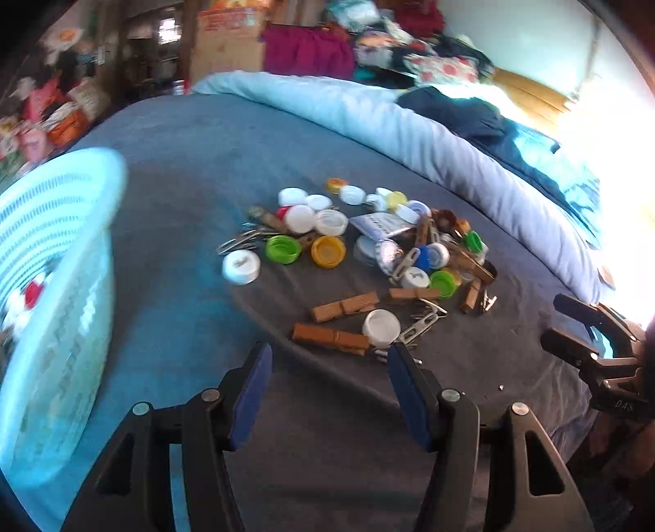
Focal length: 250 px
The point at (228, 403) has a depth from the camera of 3 inches.
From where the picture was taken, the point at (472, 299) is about 10 inches away.
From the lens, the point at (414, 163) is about 18 inches away.
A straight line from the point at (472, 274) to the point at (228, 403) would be 12 inches long.
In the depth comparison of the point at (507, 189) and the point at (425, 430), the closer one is the point at (425, 430).
